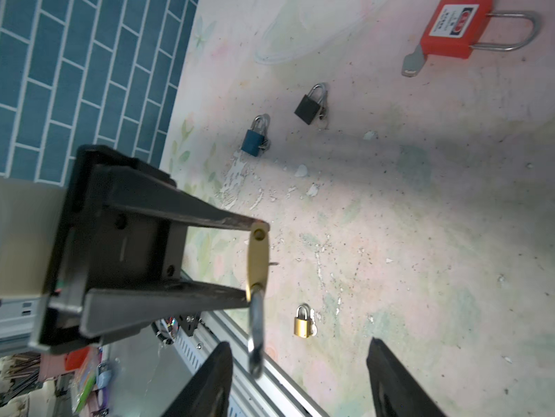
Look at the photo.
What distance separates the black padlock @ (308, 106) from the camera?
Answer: about 13 in
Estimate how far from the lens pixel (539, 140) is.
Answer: about 7 in
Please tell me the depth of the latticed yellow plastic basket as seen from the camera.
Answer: latticed yellow plastic basket not found
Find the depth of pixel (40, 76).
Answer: about 21 in
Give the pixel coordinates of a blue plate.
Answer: not visible
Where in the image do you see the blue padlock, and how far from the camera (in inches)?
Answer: (253, 139), 16 in
